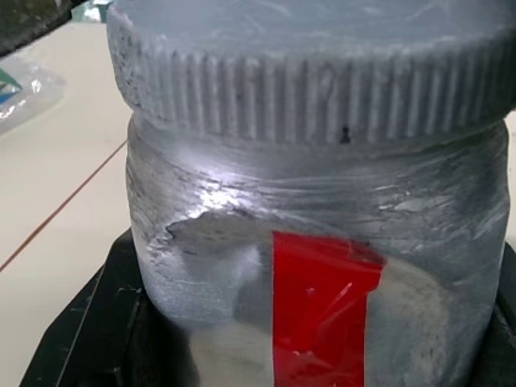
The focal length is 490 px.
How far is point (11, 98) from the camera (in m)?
0.41
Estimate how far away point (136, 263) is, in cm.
7.2
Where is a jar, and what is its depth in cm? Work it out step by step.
Location: (319, 298)
Endpoints: (131, 219), (506, 219)
Apparent size = 506 − 131 = 375 px
Actual size ≈ 4.7 cm
Depth = focal length × actual size / apparent size = 490 × 4.7 / 375 = 6.1 cm
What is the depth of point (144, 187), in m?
0.06
